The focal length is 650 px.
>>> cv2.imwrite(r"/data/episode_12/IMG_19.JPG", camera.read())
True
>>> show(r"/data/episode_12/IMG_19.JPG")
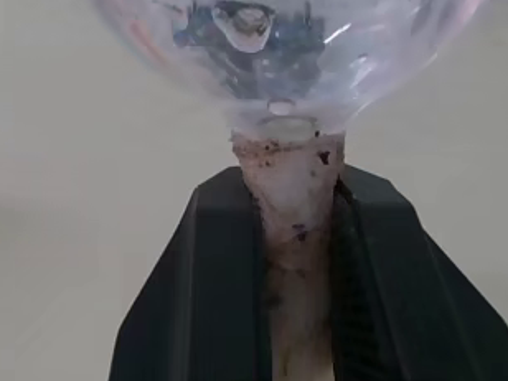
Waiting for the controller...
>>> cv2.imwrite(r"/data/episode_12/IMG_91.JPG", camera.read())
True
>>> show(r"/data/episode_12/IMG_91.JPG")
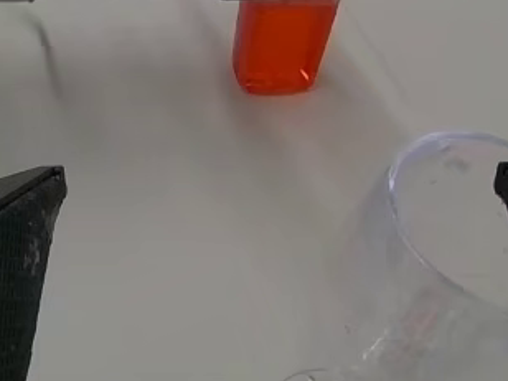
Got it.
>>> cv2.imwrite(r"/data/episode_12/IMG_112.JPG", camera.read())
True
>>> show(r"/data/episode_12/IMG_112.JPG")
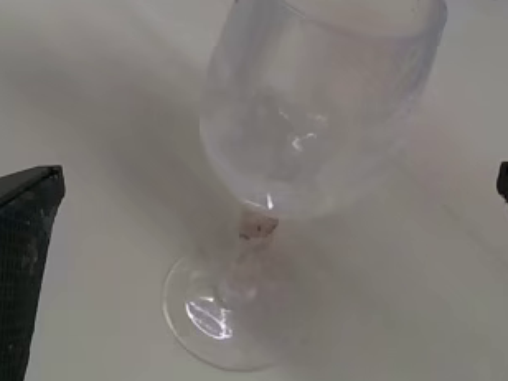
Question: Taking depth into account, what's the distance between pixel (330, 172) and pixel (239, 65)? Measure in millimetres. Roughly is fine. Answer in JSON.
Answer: {"result_mm": 48}

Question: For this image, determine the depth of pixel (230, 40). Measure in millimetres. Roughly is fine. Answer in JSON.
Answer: {"result_mm": 208}

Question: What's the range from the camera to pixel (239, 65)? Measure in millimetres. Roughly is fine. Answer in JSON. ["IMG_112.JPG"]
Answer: {"result_mm": 206}

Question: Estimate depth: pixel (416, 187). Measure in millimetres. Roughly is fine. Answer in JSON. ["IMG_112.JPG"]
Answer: {"result_mm": 386}

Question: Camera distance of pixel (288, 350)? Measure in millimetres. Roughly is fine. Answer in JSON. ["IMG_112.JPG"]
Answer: {"result_mm": 299}

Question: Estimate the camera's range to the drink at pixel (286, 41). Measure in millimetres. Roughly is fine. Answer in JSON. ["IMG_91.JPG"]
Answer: {"result_mm": 409}

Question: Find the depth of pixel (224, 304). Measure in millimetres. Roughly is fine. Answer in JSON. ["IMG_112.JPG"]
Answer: {"result_mm": 307}

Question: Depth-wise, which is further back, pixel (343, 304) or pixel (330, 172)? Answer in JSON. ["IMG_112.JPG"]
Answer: {"result": "pixel (343, 304)"}

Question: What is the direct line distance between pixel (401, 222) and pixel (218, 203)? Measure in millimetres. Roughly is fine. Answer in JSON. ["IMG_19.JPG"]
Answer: {"result_mm": 22}

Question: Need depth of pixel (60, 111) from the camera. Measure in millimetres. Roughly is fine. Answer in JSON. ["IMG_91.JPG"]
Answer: {"result_mm": 397}

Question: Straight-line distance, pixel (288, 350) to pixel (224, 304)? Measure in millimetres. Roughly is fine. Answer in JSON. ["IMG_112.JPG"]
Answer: {"result_mm": 35}

